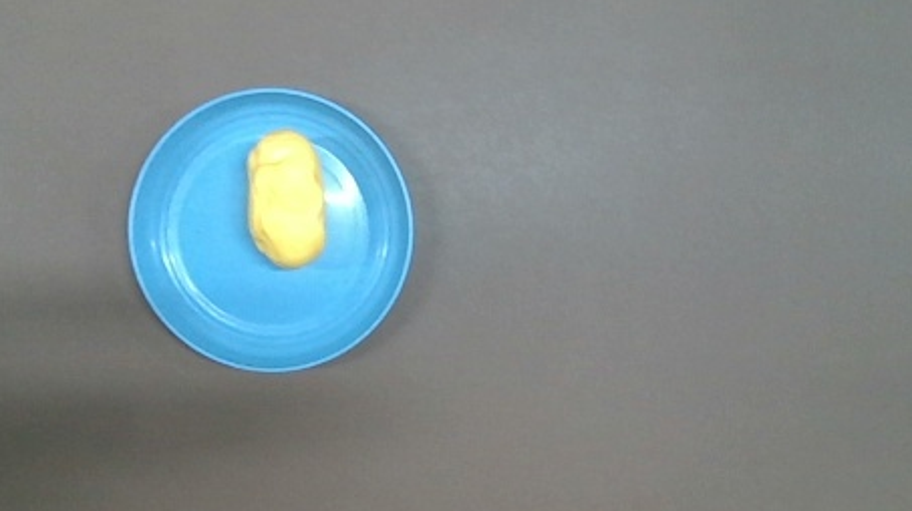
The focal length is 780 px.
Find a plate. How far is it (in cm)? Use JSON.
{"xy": [246, 312], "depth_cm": 56.1}
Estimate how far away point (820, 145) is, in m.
0.573
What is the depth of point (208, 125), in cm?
54.4
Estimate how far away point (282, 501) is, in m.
0.582
